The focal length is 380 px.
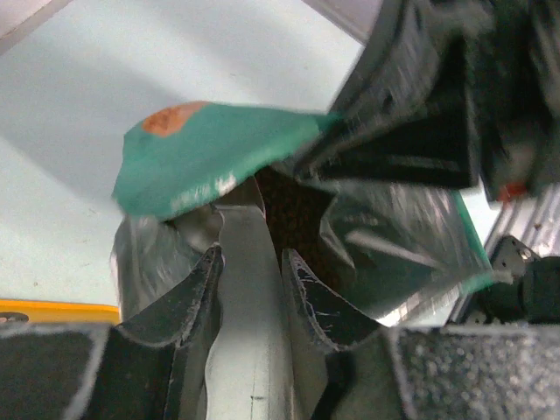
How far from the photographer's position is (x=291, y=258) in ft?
0.43

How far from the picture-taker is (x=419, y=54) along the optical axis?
0.347 ft

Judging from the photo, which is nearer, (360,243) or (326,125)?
(326,125)

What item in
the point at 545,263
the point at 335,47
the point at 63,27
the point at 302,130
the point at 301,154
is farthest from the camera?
the point at 335,47

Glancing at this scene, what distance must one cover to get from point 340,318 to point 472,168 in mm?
89

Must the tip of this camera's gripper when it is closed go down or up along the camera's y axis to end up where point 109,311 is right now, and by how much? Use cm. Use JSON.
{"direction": "down", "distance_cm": 10.1}

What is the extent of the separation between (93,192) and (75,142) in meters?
0.07

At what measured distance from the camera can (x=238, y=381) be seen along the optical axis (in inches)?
3.89

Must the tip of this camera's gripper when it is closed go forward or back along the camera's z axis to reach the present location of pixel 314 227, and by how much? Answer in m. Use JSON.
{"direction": "forward", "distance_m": 0.038}

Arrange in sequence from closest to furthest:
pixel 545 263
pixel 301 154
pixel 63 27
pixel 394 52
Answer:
pixel 394 52 < pixel 301 154 < pixel 545 263 < pixel 63 27

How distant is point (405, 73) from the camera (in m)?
0.11

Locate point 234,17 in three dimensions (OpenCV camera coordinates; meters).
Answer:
(-0.073, -0.304, 0.587)

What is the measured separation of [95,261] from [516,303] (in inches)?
20.84

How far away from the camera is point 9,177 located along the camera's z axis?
0.45 meters

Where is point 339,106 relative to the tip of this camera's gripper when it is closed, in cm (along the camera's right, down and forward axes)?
(3.4, -6.0, 0.6)

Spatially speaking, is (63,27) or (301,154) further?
(63,27)

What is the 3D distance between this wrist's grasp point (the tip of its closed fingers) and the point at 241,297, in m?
0.03

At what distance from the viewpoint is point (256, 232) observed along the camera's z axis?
0.491 feet

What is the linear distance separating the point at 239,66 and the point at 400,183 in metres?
0.46

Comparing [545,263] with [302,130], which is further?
[545,263]

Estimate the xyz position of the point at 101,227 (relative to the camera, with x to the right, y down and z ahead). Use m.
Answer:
(-0.222, 0.021, 0.457)

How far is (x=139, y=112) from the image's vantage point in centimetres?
50.8

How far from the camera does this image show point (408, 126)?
5.04 inches

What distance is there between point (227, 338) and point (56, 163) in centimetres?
45.7

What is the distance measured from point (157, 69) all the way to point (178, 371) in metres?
0.55

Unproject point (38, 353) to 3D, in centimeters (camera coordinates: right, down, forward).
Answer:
(-2.1, 1.2, 3.1)

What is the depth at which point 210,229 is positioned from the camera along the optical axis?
15.3cm
